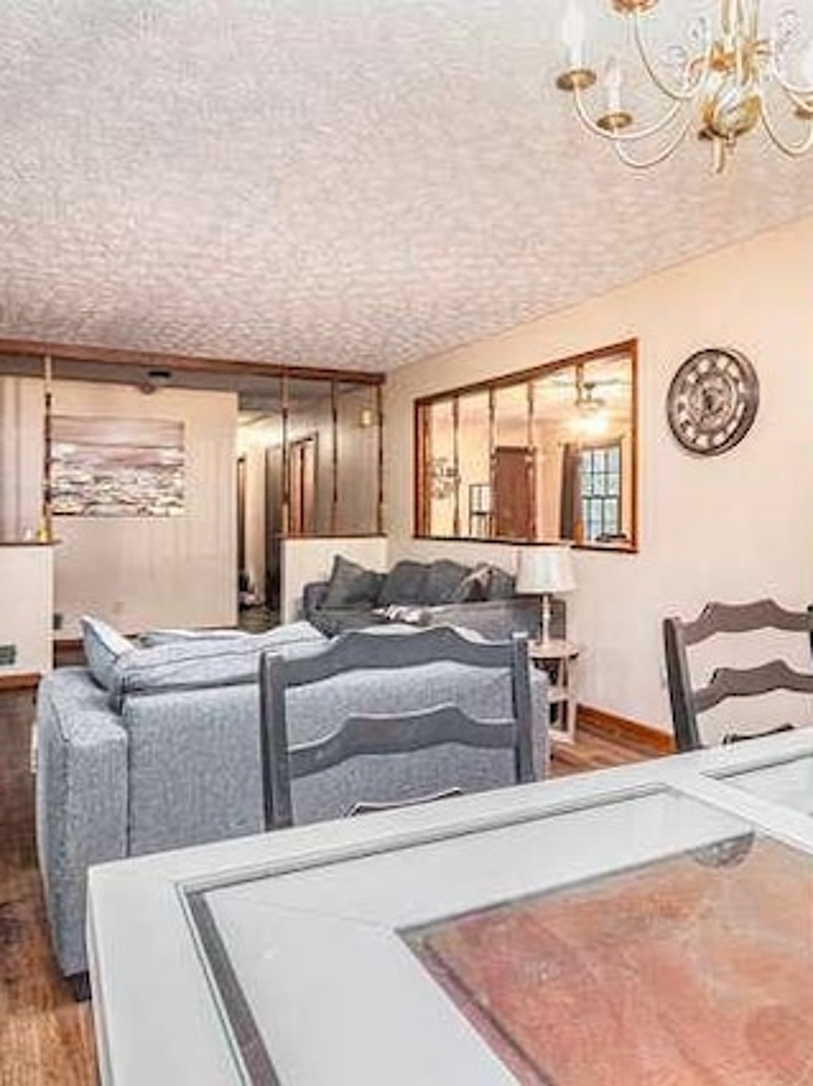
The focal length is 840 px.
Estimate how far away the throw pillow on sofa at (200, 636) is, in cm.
272.5
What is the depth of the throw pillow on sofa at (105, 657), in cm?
261.8
